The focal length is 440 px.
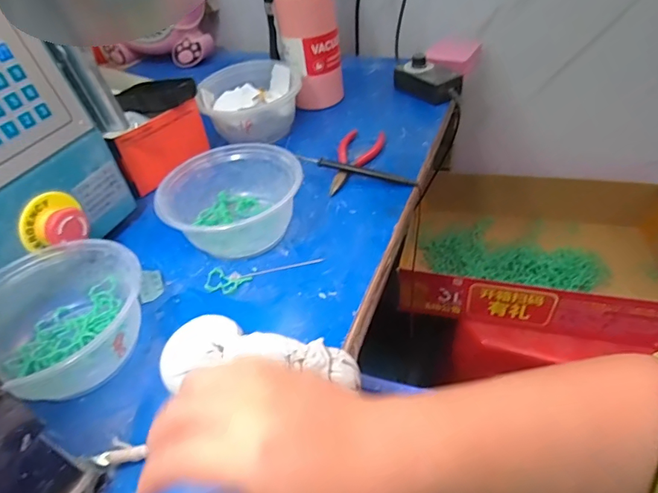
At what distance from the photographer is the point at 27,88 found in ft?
1.168

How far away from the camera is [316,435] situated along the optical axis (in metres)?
0.193

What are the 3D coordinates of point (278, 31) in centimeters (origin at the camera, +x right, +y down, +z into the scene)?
(-6.6, -28.3, 58.3)

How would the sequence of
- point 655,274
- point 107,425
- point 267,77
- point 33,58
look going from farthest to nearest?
point 655,274 → point 267,77 → point 33,58 → point 107,425

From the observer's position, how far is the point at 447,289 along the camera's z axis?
0.646 m

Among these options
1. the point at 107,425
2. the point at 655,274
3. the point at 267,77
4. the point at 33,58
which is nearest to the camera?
the point at 107,425

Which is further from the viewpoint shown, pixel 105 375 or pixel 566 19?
pixel 566 19

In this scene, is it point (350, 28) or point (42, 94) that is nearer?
point (42, 94)

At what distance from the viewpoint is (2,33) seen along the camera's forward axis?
0.338 meters

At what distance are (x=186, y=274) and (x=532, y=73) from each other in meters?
0.743

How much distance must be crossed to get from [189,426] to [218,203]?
0.997 feet

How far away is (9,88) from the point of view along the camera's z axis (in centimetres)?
34.5

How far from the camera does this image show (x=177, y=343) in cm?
31.7

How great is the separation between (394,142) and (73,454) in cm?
44.3

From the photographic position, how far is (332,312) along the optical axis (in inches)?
14.34

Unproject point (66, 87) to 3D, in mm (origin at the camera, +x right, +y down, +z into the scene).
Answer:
(-229, -138, 385)

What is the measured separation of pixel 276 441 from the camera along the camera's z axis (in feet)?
0.607

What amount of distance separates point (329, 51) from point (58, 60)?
0.320 meters

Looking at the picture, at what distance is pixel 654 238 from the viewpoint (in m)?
0.705

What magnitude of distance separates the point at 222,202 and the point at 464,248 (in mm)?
460

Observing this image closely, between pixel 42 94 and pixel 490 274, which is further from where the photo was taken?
pixel 490 274

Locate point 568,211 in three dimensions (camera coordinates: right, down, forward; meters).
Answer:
(0.437, -0.064, 0.807)

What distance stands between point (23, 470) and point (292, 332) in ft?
0.611
